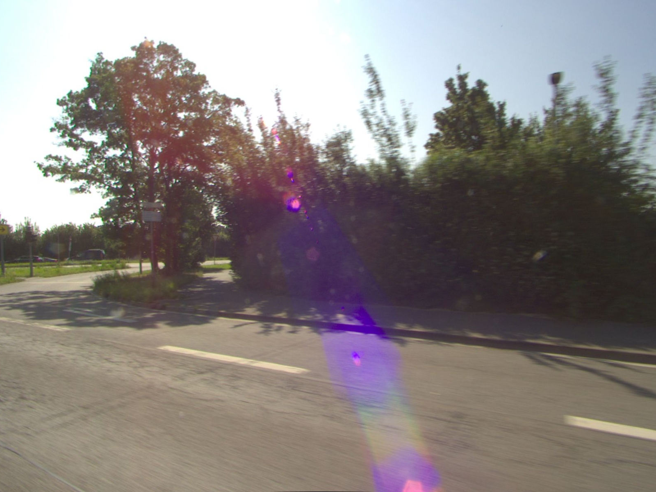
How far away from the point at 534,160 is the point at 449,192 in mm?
1986

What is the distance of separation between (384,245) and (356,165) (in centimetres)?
239

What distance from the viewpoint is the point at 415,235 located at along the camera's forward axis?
34.2 feet

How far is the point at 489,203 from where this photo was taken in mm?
9636

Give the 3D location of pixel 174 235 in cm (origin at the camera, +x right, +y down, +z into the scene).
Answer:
(-932, -62, 2420)

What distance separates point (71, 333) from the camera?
7.99 m

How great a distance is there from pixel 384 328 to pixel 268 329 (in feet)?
8.22

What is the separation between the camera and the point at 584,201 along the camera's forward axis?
28.4 feet

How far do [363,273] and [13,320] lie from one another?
8.80 meters

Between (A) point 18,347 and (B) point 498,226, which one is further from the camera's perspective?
(B) point 498,226

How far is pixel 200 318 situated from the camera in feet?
33.7

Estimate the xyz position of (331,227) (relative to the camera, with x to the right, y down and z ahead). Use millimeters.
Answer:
(81, -512, 11793)

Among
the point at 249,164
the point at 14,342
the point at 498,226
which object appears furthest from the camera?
the point at 249,164

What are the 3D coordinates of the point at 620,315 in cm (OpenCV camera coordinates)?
(588, 135, 820)

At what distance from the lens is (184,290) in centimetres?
1610

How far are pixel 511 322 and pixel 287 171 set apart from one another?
30.7 ft

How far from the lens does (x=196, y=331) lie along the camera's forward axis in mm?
8354

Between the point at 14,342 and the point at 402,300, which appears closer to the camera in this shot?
the point at 14,342

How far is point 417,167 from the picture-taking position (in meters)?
11.3

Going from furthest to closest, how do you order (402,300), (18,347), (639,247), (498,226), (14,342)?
(402,300) > (498,226) > (639,247) > (14,342) > (18,347)

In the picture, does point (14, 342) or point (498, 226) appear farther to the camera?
point (498, 226)

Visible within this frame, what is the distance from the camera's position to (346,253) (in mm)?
11501

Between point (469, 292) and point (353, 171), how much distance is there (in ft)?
14.8
